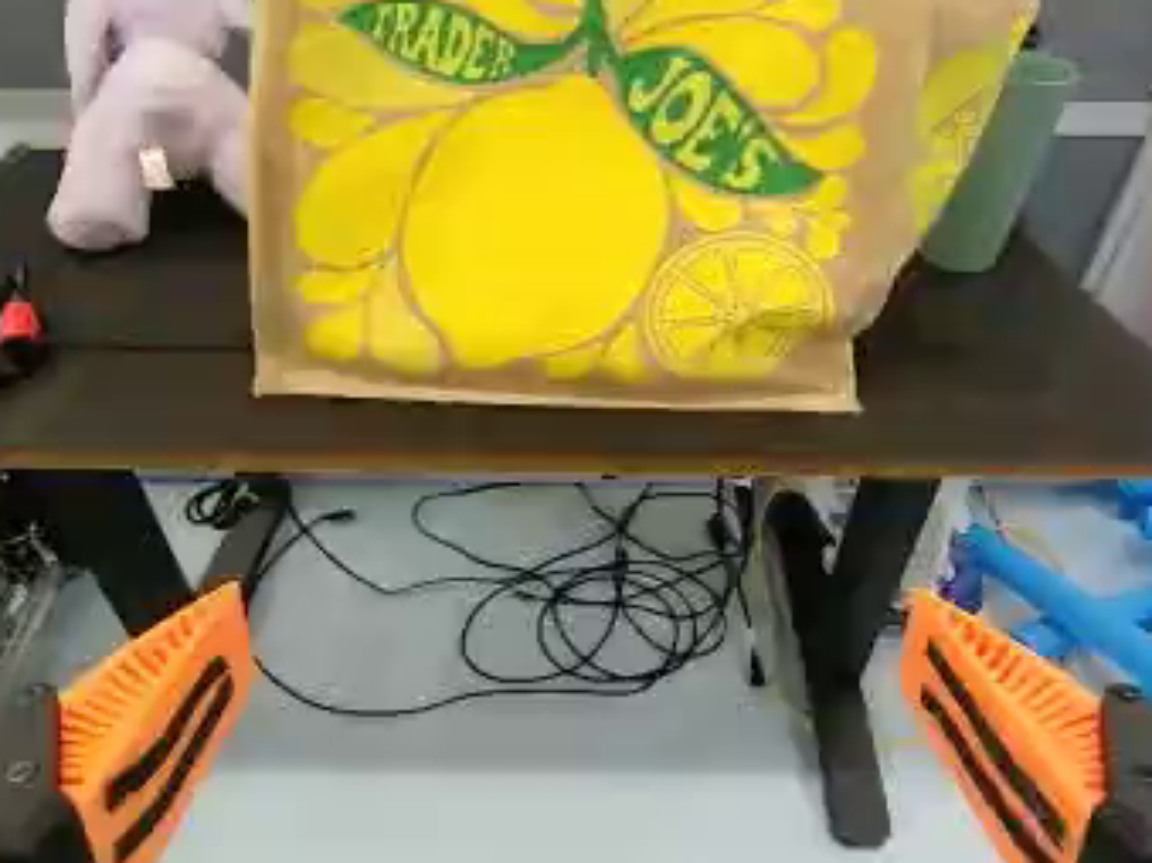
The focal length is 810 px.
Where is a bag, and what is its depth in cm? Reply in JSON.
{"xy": [548, 195], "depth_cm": 53.5}
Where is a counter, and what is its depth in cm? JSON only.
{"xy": [1027, 392], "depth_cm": 61.4}
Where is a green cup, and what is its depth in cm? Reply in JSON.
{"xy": [1007, 161], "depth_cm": 66.5}
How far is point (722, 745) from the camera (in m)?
1.086
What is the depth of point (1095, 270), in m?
1.202
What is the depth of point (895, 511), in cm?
89.8
